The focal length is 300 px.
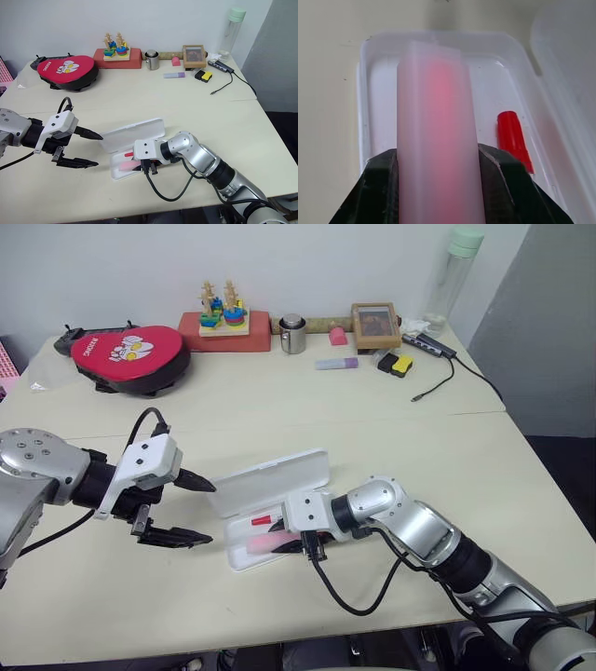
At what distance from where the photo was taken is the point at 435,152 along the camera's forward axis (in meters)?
0.089

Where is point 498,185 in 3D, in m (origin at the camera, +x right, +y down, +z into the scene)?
(0.012, 0.018, 0.074)

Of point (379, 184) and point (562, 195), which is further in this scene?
point (562, 195)

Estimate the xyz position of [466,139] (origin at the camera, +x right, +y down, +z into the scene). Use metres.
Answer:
(0.006, 0.009, 0.093)

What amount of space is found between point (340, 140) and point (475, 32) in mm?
104

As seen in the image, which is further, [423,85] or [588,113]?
[588,113]

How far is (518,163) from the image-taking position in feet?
0.254

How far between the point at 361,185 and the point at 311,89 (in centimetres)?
8.2

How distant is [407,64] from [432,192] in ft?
0.161

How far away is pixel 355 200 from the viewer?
64 mm

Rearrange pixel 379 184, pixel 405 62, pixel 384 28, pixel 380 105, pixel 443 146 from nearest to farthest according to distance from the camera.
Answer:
1. pixel 379 184
2. pixel 443 146
3. pixel 405 62
4. pixel 380 105
5. pixel 384 28

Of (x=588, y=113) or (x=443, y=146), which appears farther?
(x=588, y=113)

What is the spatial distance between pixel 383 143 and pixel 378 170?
1.99 inches

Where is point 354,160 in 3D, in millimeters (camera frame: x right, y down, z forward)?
(-38, 20, 118)

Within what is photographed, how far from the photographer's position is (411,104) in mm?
98

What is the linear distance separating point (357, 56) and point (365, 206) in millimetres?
104

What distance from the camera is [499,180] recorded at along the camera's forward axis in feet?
0.243

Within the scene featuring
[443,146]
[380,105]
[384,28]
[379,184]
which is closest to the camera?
[379,184]

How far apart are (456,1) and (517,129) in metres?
0.099

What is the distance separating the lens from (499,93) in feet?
0.526

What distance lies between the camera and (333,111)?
129mm

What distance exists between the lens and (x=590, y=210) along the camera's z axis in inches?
5.21

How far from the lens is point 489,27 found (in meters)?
0.189
